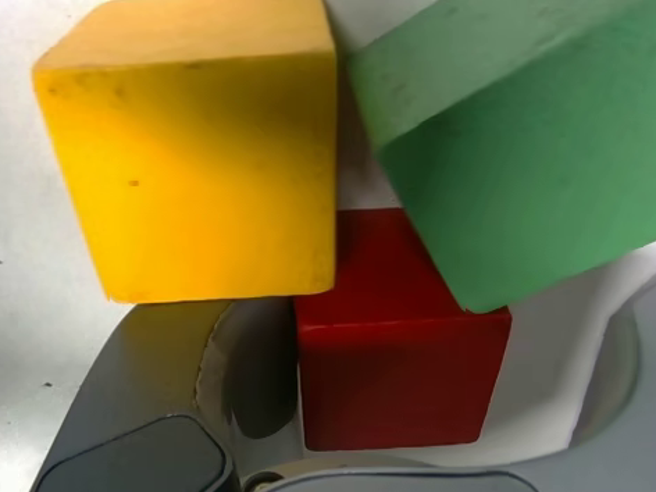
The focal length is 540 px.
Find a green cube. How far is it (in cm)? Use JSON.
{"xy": [531, 124], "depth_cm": 7.6}
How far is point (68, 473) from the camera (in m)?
0.069
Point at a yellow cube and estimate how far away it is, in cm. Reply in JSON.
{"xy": [196, 148], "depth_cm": 7.8}
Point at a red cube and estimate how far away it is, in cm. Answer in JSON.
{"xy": [399, 341], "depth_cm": 10.0}
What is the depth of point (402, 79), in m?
0.088
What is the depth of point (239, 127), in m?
0.076
